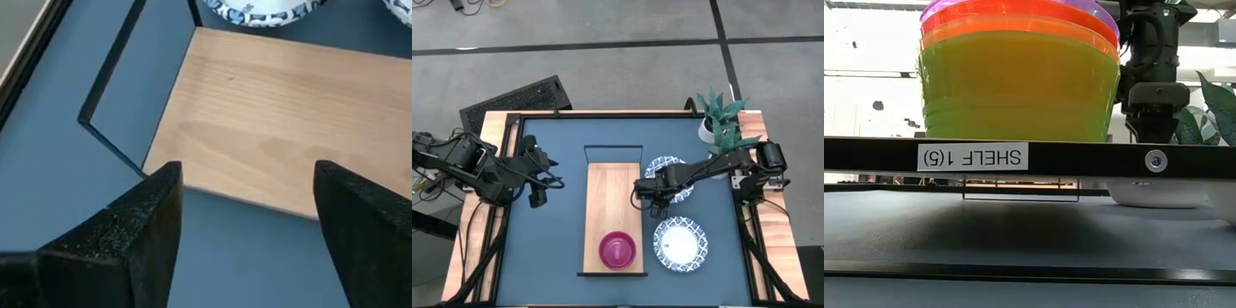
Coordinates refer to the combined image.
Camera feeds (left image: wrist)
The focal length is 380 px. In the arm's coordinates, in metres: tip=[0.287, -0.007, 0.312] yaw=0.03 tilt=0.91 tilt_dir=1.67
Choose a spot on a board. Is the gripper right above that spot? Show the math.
Board: at (305, 121)
Going straight down, the gripper lands at: (251, 294)
Error right in the picture ≈ 0.067 m
Error up in the picture ≈ 0.167 m
Picture right, in the arm's axes = (cos(yaw), sin(yaw)) = (cos(0.03), sin(0.03)) = (1.000, 0.030)
Picture up, in the arm's axes = (-sin(yaw), cos(yaw)) = (-0.030, 1.000)
Move = error right × picture right + error up × picture up = 0.067 × (1.000, 0.030) + 0.167 × (-0.030, 1.000) = (0.062, 0.169) m
New position = tip + move = (0.287, -0.007) + (0.062, 0.169) = (0.349, 0.162) m
Length of the move = √(0.062² + 0.169²) = 0.180 m
Lined up (within 0.02 m)? 0.180 ≥ 0.02, so no
